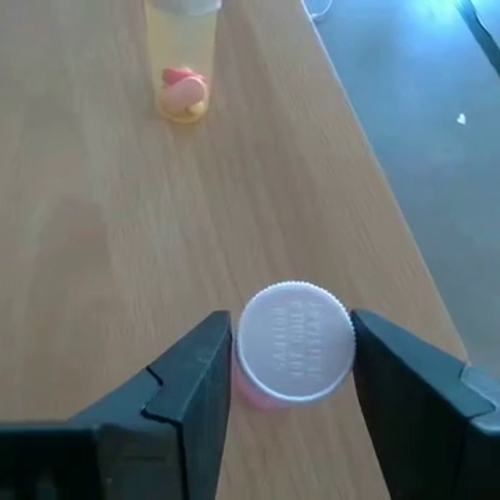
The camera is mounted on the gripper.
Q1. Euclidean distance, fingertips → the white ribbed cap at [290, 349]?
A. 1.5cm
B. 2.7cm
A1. A

